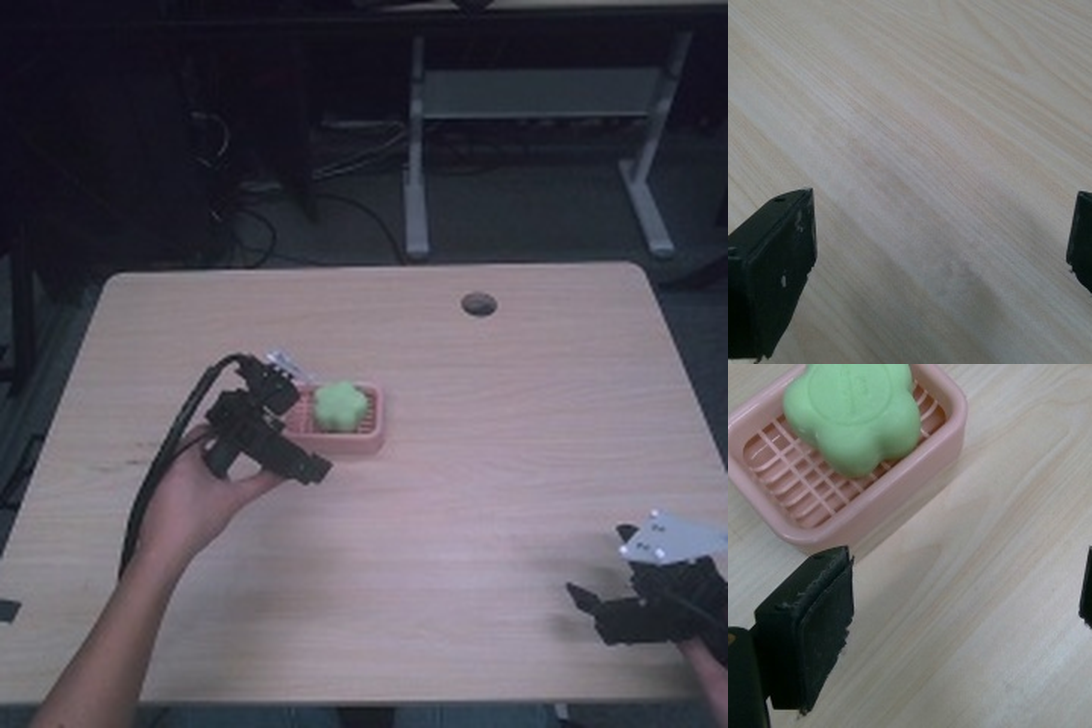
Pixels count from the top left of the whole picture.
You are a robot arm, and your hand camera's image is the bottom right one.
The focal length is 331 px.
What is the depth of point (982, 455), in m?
0.205
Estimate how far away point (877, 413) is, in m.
0.150
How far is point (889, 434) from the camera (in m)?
0.153
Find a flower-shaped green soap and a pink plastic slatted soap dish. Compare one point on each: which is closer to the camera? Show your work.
Flower-shaped green soap: pixel (849, 411), depth ~ 14.9 cm
Pink plastic slatted soap dish: pixel (934, 448), depth ~ 17.0 cm
Compare the depths: 14.9 < 17.0
Closer: flower-shaped green soap
